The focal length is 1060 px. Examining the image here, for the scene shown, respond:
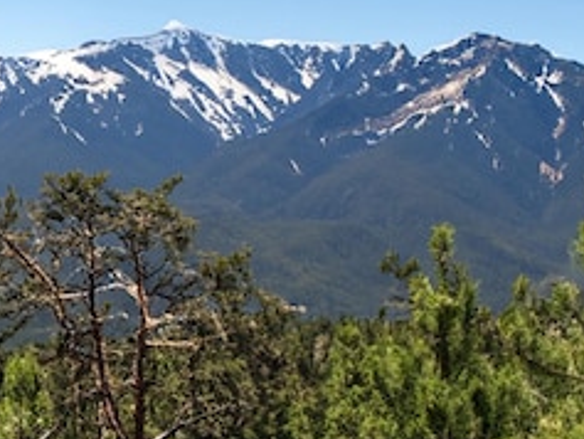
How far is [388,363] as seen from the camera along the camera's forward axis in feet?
80.5

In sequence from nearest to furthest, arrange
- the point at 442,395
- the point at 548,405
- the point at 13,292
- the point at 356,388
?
the point at 548,405 → the point at 442,395 → the point at 13,292 → the point at 356,388

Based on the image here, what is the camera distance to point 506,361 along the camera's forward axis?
26.6 meters

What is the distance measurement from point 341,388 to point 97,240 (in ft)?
73.4

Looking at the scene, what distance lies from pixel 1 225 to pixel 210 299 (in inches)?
247

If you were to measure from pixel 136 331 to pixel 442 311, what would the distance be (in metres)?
9.97

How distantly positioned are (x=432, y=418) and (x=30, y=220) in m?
12.1

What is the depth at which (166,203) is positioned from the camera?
2867 cm

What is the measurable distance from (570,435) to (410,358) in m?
7.85

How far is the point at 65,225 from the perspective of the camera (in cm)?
2928

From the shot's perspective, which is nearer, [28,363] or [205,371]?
[28,363]

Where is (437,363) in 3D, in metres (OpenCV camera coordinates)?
(3.28, 3.27, 24.80)

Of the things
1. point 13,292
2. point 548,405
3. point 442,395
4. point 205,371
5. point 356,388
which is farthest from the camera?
point 356,388

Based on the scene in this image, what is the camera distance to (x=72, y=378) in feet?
98.7

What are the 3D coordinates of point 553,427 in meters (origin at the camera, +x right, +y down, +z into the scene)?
(4.20, 3.35, 17.86)

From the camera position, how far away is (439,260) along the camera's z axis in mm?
25443

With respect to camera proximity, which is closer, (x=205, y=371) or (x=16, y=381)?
(x=16, y=381)

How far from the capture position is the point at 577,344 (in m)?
16.7

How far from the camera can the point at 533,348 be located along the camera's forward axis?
1757 cm

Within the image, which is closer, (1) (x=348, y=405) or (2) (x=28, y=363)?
(2) (x=28, y=363)

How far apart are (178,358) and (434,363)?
22.4 meters

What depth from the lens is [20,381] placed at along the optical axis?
66.0ft

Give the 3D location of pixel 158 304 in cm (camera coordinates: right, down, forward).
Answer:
(-396, 251, 3121)
